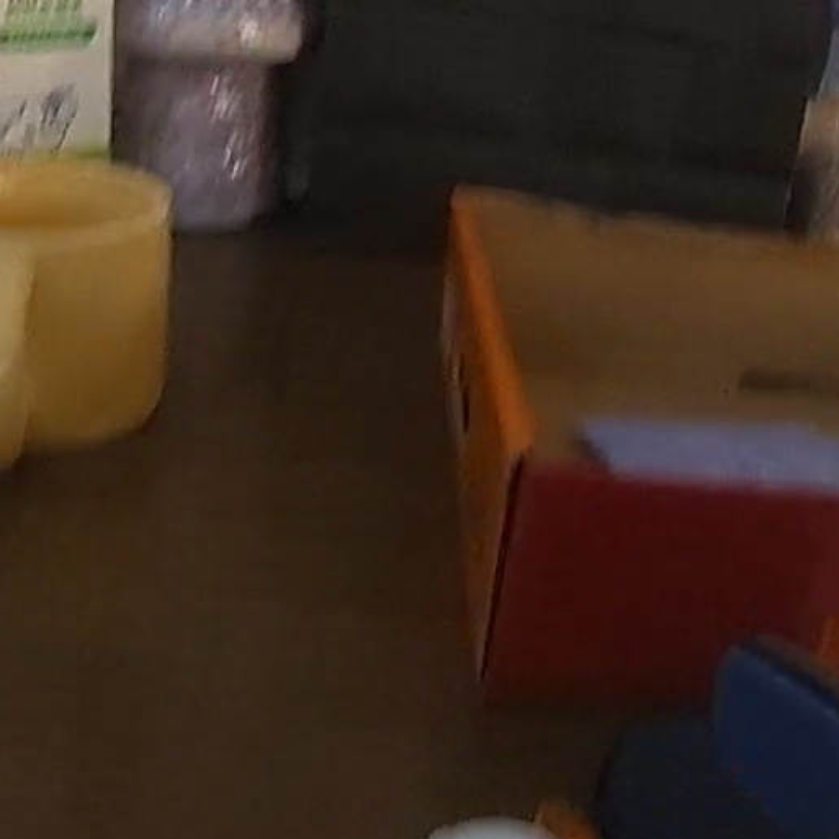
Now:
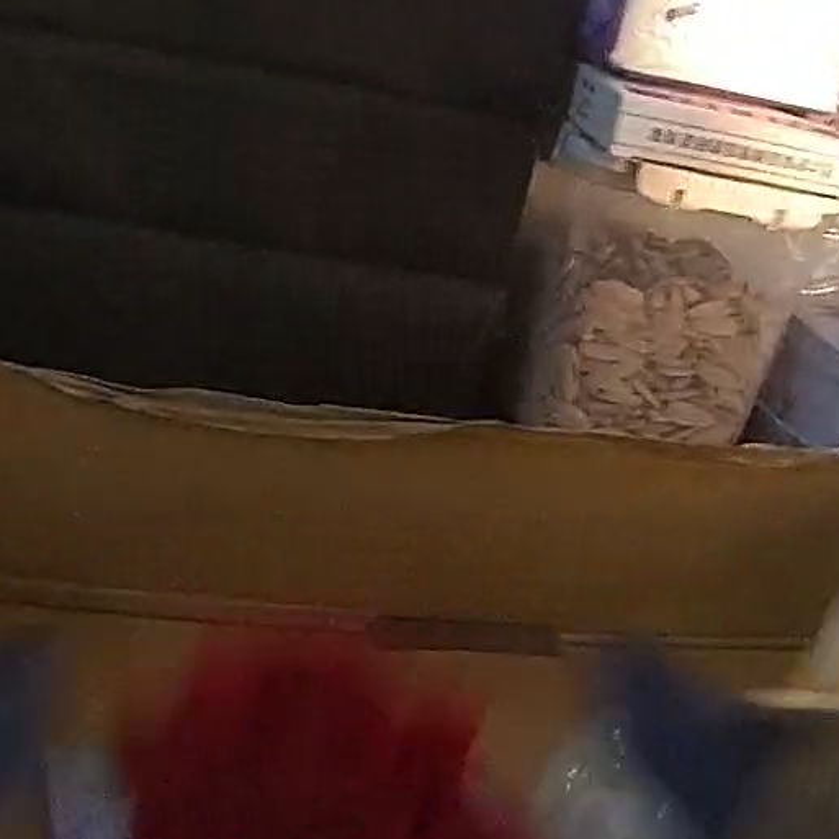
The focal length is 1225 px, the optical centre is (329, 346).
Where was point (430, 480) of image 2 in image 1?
[773, 273]
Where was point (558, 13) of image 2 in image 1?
out of view
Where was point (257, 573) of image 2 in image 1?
[669, 338]
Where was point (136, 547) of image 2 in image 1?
[597, 321]
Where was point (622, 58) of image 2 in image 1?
out of view
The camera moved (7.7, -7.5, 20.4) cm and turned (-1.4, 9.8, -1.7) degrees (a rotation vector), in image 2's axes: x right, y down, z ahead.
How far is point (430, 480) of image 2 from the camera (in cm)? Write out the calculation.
Same point in image 1: (773, 273)
Lens distortion: too large to triangulate
Depth by eye: about 32.2 cm
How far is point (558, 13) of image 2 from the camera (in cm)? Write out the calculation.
Same point in image 1: out of view, so can't triangulate
Depth by eye: about 40.7 cm
